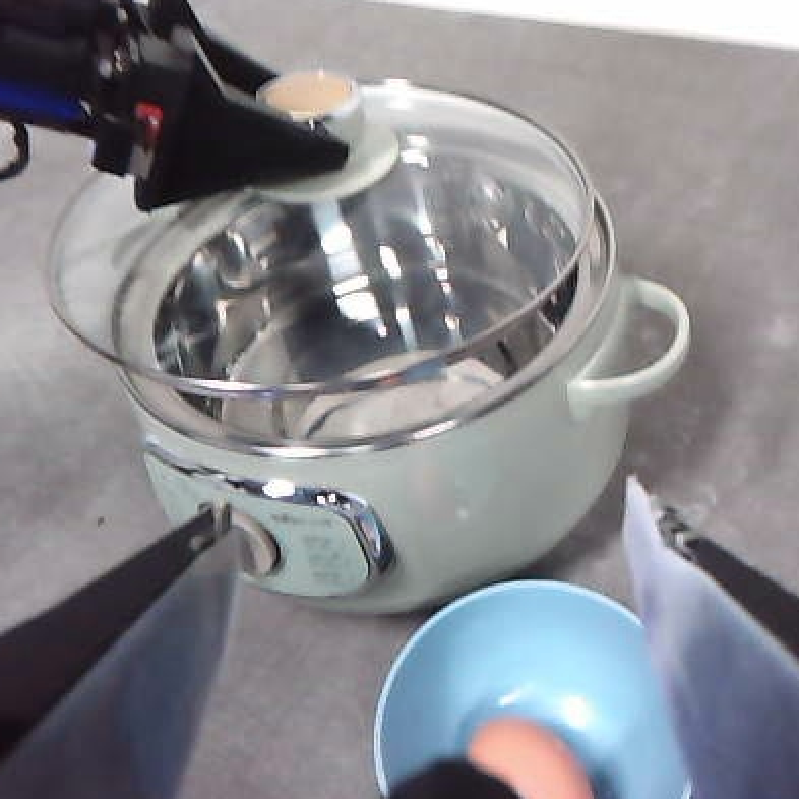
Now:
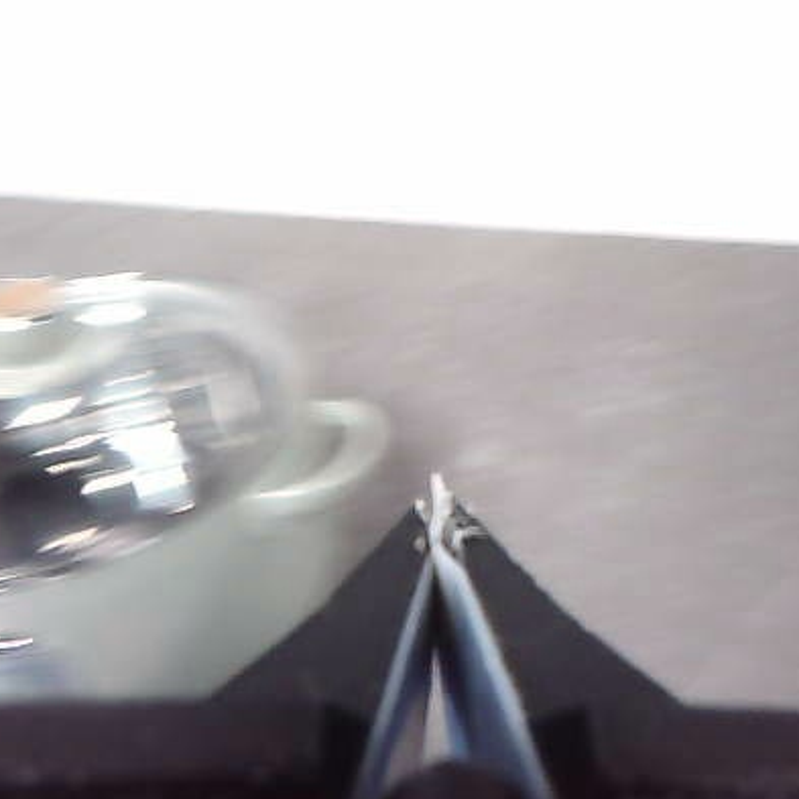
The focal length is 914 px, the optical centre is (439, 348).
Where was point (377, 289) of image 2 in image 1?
[666, 121]
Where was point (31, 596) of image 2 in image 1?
[343, 463]
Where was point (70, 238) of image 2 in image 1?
[347, 40]
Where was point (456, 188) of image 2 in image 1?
out of view
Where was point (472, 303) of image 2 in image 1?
[776, 146]
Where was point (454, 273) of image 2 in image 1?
[757, 106]
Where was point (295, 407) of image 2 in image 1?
[600, 290]
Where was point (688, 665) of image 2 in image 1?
out of view
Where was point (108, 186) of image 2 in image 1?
out of view
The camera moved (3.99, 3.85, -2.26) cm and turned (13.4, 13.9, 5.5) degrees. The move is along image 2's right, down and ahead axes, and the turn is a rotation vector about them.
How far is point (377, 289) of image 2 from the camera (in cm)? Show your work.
Same point in image 1: (666, 121)
Lens distortion: small
Corrected for the turn = (666, 121) rotated by (-13.4, -13.9, -5.5) degrees = (424, 334)
Disparity in x = 424 - 377 = 47 px
Pixels from centre = 424 - 439 = -15 px
Depth = (focal length × move right - pixels from centre × move ahead) / disparity = (914 × 3.99 - (-15) × (-2.26)) / 47 = (3646.86 - 33.9) / 47 = 3612.96 / 47 = 76.9 cm
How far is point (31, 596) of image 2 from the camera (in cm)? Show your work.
Same point in image 1: (343, 463)
Lens distortion: small
Corrected for the turn = (343, 463) rotated by (-13.4, -13.9, -5.5) degrees = (118, 727)
Disparity in y = 727 - 596 = 131 px
Pixels from centre = 727 - 348 = 379 px
Depth = (focal length × move down - pixels from centre × move ahead) / disparity = (914 × 3.85 - 379 × (-2.26)) / 131 = (3518.9 - (-856.54)) / 131 = 4375.44 / 131 = 33.4 cm
